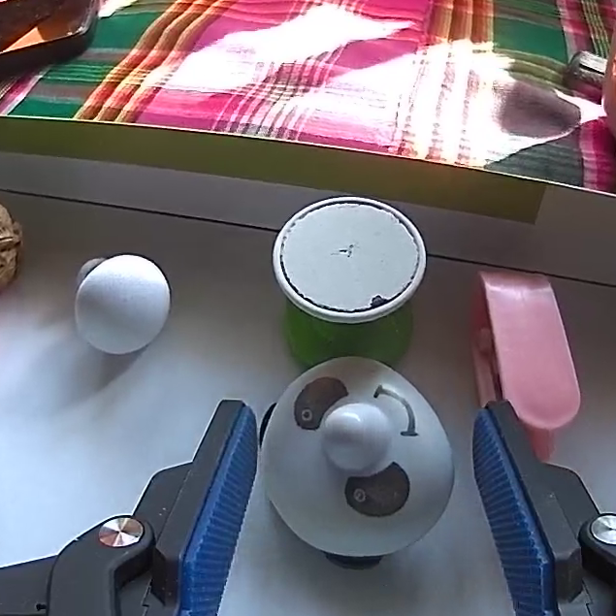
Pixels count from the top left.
- Loading items starting from the right side of the image, is the white knob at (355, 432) loaded after or before the pink clip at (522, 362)?
A: before
B: after
- B
- Which way should a virtual pan shift the view, right or left, so that the pink clip drifts toward the edge?
A: right
B: left
- B
